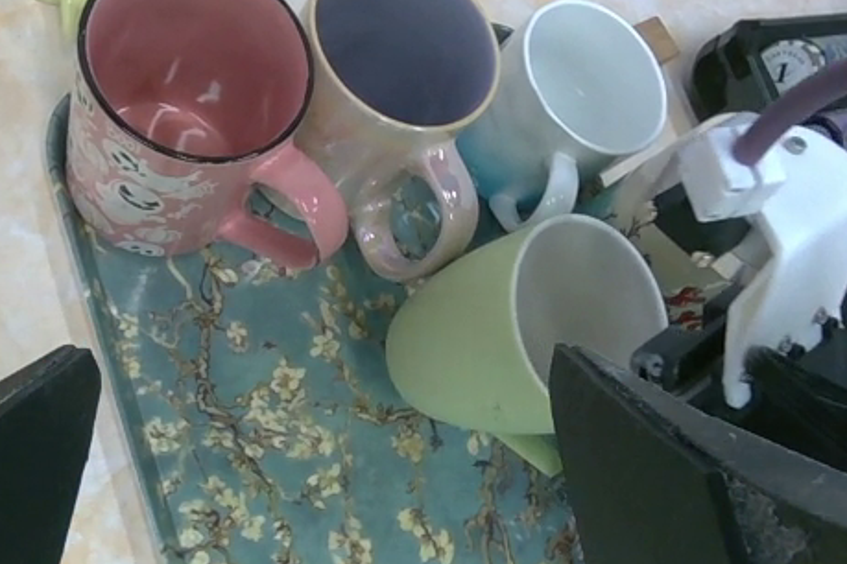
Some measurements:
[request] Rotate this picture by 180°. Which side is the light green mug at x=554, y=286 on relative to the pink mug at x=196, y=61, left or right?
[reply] left
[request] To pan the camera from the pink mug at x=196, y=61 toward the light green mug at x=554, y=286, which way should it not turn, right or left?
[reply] left
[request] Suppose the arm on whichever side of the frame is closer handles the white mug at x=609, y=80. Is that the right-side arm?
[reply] yes
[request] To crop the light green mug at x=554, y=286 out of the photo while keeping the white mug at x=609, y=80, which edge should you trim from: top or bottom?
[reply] bottom
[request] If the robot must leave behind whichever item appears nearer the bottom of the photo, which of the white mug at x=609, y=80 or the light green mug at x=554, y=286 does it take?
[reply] the white mug
